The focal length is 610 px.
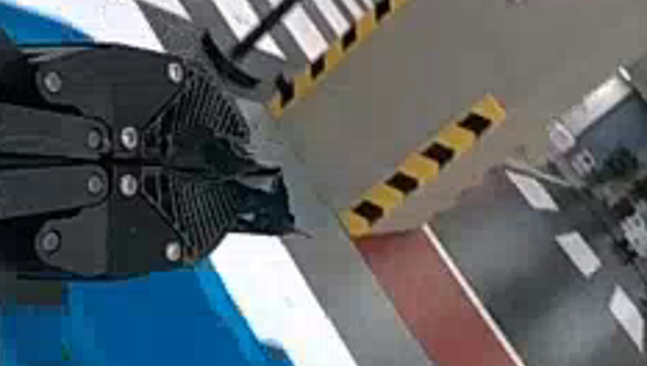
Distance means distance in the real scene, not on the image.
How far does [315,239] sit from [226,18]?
4.656ft

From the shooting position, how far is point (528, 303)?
3.873m

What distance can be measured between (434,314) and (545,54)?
1224mm

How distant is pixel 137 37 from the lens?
0.569 metres

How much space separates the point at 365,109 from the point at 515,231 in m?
3.038

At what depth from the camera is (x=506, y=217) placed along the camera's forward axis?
16.966ft

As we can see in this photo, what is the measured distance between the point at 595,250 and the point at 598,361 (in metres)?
4.393

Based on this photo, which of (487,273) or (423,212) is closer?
(423,212)

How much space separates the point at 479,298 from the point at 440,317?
63.9cm

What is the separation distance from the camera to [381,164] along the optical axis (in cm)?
242.6

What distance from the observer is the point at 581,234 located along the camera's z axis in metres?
8.155

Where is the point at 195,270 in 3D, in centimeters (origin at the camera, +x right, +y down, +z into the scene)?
(-5.8, 4.1, 30.3)

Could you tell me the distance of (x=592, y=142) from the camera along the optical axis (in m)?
9.787

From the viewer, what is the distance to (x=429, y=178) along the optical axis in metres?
2.388

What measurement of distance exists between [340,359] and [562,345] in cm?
387.2

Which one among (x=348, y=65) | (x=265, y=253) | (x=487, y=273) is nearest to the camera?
(x=265, y=253)

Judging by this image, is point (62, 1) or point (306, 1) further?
point (306, 1)

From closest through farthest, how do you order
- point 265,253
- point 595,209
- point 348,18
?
point 265,253
point 348,18
point 595,209

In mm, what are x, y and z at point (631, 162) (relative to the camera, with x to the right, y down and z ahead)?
(5241, -341, 9554)

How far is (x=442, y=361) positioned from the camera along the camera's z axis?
93.92 inches

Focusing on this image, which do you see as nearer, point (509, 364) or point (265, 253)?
point (265, 253)

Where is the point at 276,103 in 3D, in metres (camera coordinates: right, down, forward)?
(-0.195, -0.349, 2.718)

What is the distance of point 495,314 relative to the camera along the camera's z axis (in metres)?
3.245
